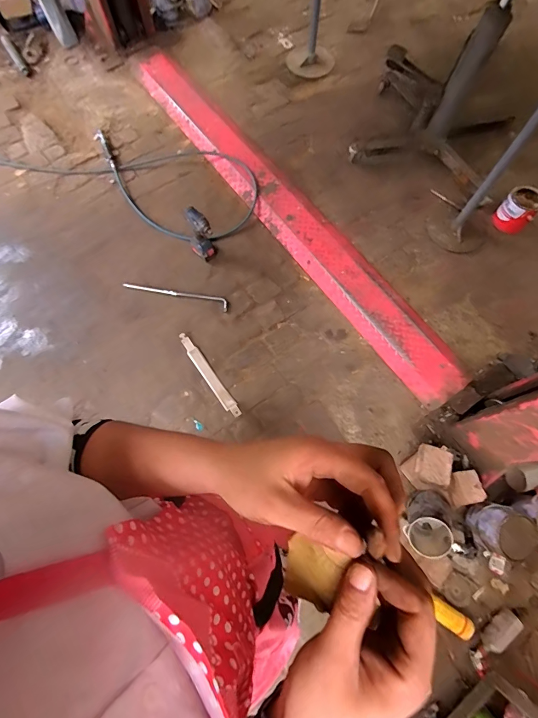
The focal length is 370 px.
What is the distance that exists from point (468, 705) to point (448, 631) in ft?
0.61

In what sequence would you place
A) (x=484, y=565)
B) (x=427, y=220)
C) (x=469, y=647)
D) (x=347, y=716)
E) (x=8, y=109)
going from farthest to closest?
(x=8, y=109) → (x=427, y=220) → (x=484, y=565) → (x=469, y=647) → (x=347, y=716)

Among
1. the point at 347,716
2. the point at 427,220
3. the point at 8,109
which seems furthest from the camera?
the point at 8,109

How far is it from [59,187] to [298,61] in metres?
1.54

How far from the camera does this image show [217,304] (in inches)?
66.20

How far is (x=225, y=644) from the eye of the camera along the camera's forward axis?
297 mm

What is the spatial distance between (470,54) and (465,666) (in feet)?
7.51

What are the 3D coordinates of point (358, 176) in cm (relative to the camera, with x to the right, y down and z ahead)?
(45.9, -93.8, 188.5)

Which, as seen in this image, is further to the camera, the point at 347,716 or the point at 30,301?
the point at 30,301

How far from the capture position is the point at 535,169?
192.8 cm

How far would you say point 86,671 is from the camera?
0.20 m

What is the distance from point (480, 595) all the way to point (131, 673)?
1.53 m

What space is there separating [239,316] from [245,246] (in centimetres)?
35.7

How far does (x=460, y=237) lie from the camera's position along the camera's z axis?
70.81 inches

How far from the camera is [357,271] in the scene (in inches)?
65.91

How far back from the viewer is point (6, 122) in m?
1.98

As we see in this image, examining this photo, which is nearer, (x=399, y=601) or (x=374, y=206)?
(x=399, y=601)

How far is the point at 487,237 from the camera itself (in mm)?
1799

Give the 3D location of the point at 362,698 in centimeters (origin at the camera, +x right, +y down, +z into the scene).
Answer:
(5.3, 19.2, 20.8)

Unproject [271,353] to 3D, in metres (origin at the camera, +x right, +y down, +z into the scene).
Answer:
(0.009, -0.023, 1.619)

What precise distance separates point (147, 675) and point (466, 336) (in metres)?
1.68

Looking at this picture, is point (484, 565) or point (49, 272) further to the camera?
point (49, 272)

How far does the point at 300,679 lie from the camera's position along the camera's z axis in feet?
0.72
